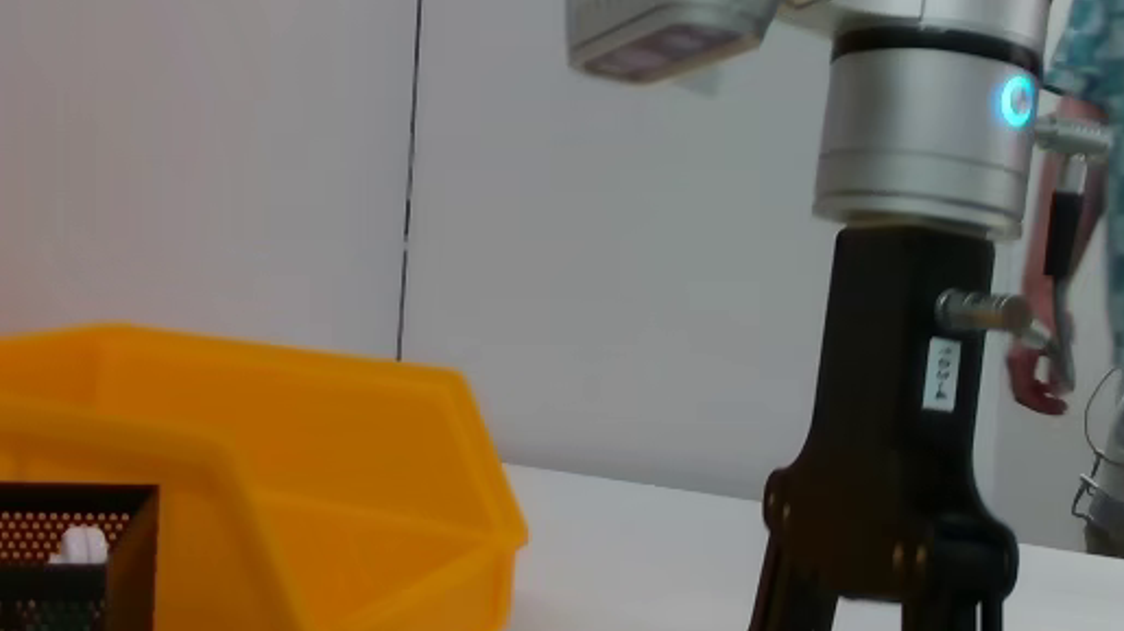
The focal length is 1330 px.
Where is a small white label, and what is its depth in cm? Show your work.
Position in the image: (943, 352)
Edge pixels: (938, 411), (945, 340)
Apparent size = sqrt((945 - 938)^2 + (411 - 340)^2) = 71 px
Actual size ≈ 1.9 cm
Distance = focal length * actual size / apparent size = 1330 * 1.9 / 71 = 35.6 cm
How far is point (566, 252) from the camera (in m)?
0.878
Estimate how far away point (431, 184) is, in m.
0.898
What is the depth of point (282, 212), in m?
0.773
